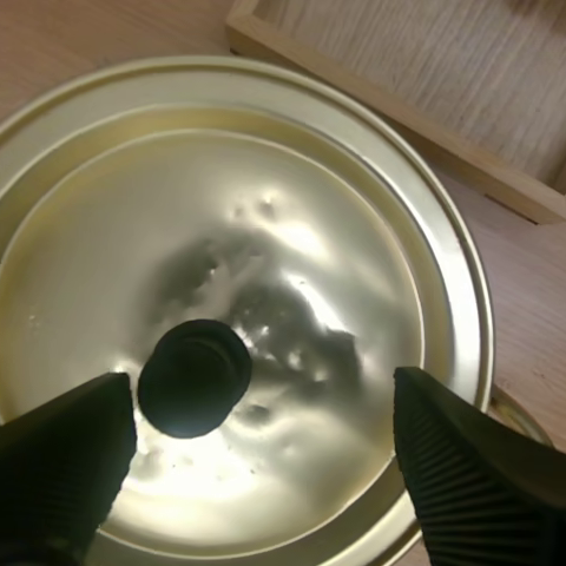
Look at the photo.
Width across the small black round knob, please. -> approx. 0.9 inches
